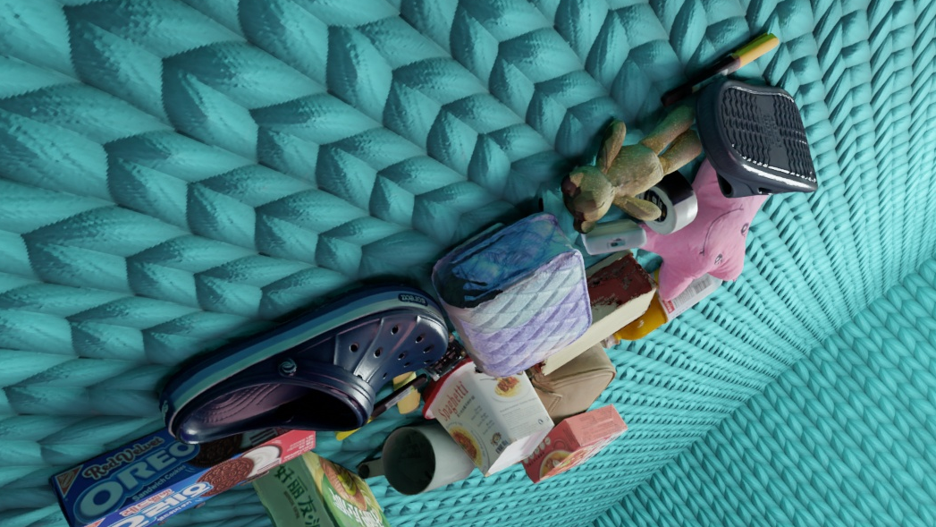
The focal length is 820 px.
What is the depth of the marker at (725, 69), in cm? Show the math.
Edge pixels: (661, 103), (776, 35)
Physical span across the line of sight ≈ 12.1 cm
Span in pixels = sqrt((776 - 661)^2 + (103 - 35)^2) = 134 px
Depth = focal length * physical span / span in pixels = 820 * 12.1 / 134 = 74.0 cm
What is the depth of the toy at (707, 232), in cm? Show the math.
Edge pixels: (660, 298), (767, 197)
Physical span across the line of sight ≈ 16.9 cm
Span in pixels = sqrt((767 - 660)^2 + (298 - 197)^2) = 147 px
Depth = focal length * physical span / span in pixels = 820 * 16.9 / 147 = 94.3 cm
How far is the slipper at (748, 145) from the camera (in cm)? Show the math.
Edge pixels: (699, 137), (806, 137)
Physical span across the line of sight ≈ 10.8 cm
Span in pixels = 806 - 699 = 107 px
Depth = focal length * physical span / span in pixels = 820 * 10.8 / 107 = 82.8 cm
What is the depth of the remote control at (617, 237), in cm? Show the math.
Edge pixels: (581, 242), (645, 230)
Physical span across the line of sight ≈ 6.3 cm
Span in pixels = sqrt((645 - 581)^2 + (242 - 230)^2) = 65 px
Depth = focal length * physical span / span in pixels = 820 * 6.3 / 65 = 79.5 cm
